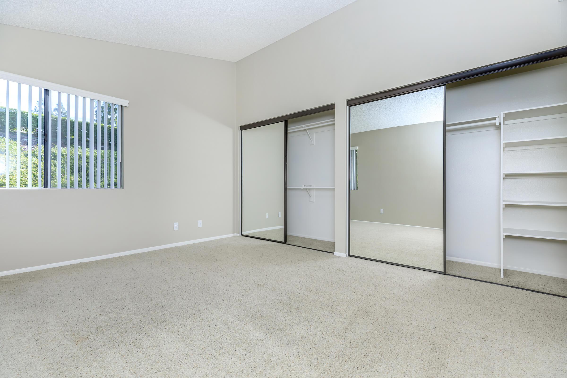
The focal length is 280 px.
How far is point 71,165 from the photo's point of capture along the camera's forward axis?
3.52 metres

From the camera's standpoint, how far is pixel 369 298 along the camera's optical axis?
2375 millimetres

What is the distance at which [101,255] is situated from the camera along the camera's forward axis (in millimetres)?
3773

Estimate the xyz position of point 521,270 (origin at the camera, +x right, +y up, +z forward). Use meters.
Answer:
(2.56, -0.88, 2.96)

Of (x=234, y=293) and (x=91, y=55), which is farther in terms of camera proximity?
(x=91, y=55)

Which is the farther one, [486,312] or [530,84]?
[530,84]

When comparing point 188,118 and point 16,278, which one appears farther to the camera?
point 188,118

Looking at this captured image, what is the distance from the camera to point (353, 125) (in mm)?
3705

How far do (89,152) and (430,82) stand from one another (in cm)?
430

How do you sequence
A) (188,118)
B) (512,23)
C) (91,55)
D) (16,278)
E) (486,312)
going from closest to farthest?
(486,312) → (512,23) → (16,278) → (91,55) → (188,118)

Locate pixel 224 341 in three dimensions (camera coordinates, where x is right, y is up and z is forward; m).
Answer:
(-0.37, -0.95, 1.73)

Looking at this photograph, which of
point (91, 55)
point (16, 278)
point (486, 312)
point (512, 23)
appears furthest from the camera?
point (91, 55)

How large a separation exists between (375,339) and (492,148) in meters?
2.64

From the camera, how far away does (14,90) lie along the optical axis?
312 centimetres

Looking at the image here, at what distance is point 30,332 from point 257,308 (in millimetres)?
1523

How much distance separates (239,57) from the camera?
5160mm

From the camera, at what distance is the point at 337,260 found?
11.7 ft

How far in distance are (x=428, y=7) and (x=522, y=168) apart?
2.01 m

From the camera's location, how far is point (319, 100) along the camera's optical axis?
404cm

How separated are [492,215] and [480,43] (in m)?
1.83

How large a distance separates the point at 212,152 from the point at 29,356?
12.4 ft

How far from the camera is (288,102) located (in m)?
4.48

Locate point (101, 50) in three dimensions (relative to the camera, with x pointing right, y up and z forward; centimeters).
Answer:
(-250, 191, 379)
